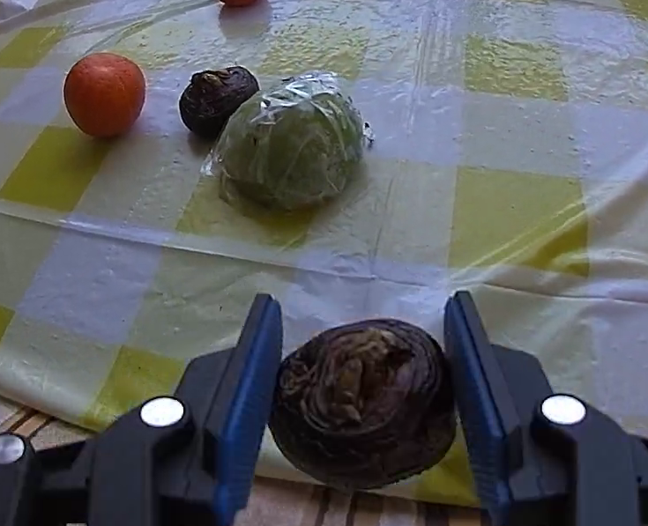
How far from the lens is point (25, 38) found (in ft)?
1.143

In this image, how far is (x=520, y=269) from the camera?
19.5cm

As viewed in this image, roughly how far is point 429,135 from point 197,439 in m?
0.196

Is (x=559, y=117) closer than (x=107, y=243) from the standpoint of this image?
No

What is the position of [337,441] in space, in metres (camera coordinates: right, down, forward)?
(0.002, 0.035, 0.101)

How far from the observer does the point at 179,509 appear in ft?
0.235

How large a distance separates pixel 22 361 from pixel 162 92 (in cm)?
16.7

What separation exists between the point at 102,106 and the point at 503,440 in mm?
236

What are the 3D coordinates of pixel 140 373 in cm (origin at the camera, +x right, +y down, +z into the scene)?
(-6.6, 4.1, 18.5)

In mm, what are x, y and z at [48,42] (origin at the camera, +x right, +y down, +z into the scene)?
(-206, -152, 338)

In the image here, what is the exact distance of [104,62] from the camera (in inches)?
9.55

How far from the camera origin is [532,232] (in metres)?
0.205

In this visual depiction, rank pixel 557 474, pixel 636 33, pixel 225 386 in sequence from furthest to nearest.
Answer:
pixel 636 33 > pixel 225 386 > pixel 557 474

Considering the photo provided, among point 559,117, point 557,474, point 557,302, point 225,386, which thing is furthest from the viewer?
point 559,117

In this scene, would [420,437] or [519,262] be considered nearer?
[420,437]

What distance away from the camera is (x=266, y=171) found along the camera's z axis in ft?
0.695

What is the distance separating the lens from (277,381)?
11.4 cm

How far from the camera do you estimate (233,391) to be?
9.1 centimetres

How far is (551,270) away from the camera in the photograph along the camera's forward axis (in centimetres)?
19.3

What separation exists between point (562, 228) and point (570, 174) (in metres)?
0.034

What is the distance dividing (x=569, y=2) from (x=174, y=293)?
31.4cm

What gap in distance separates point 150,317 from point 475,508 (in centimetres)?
13.4

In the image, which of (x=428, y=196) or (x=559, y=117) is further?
(x=559, y=117)
